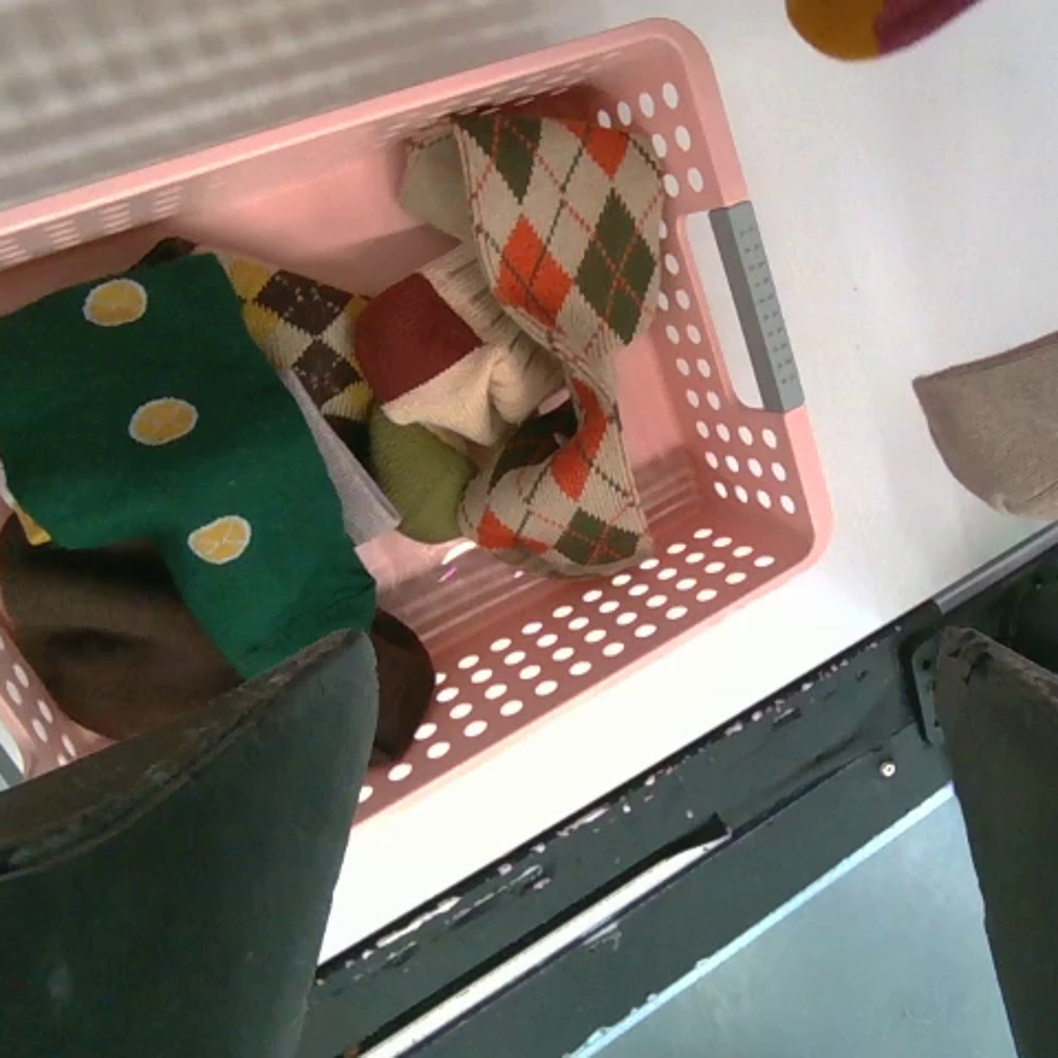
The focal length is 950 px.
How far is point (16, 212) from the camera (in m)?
0.238
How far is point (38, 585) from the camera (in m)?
0.287
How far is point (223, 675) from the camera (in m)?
0.318
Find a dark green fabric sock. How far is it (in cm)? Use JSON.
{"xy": [155, 446], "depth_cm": 27.4}
